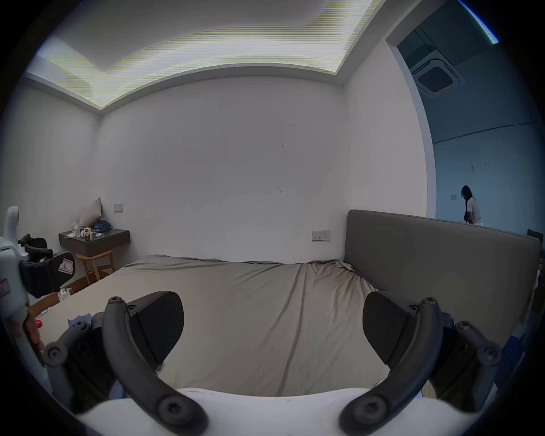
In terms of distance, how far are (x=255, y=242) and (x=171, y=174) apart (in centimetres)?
102.4

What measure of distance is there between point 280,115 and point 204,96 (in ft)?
2.648

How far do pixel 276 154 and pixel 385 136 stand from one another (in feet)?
2.945

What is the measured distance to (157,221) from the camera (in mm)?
1334

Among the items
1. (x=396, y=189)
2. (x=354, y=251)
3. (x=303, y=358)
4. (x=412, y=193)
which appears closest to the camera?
(x=303, y=358)

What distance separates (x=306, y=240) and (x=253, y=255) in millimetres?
494

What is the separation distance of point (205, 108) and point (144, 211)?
1.194 meters

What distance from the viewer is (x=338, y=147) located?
134.5 cm

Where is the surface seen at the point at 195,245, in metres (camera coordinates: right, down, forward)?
(-0.711, 0.253, 1.377)

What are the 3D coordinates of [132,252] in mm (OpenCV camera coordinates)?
(-1590, 390, 1348)

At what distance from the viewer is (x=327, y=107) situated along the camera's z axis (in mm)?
1297

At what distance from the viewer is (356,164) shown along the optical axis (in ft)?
4.259

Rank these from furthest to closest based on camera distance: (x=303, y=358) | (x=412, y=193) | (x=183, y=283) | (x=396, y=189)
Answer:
(x=183, y=283) → (x=396, y=189) → (x=412, y=193) → (x=303, y=358)

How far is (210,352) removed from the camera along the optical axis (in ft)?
1.417

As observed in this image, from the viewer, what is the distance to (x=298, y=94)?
4.171 feet

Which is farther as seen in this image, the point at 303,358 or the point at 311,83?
the point at 311,83

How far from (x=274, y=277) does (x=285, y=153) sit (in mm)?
1023

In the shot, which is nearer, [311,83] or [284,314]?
[284,314]

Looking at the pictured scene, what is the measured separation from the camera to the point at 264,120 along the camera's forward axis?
129.0 cm

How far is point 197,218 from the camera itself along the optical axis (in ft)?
4.437

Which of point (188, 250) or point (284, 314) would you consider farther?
point (188, 250)

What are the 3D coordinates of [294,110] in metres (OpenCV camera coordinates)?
(0.205, -1.016, 1.290)

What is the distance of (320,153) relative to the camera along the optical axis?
4.411 feet
